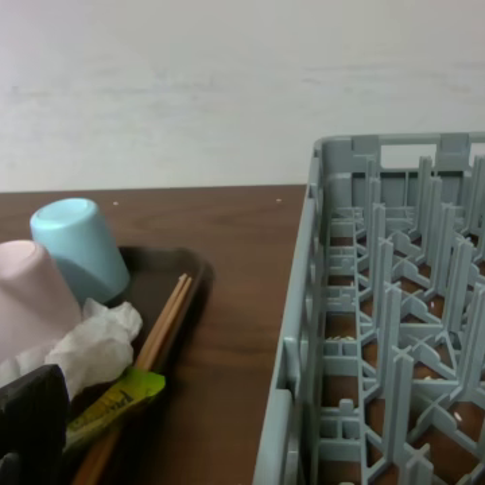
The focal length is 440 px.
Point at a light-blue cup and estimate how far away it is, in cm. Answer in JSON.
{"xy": [70, 228], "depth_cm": 36.5}
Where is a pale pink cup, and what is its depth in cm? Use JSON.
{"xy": [31, 310], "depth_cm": 31.6}
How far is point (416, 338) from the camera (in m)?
0.318
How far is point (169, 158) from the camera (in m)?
0.613
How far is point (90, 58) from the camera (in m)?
0.552
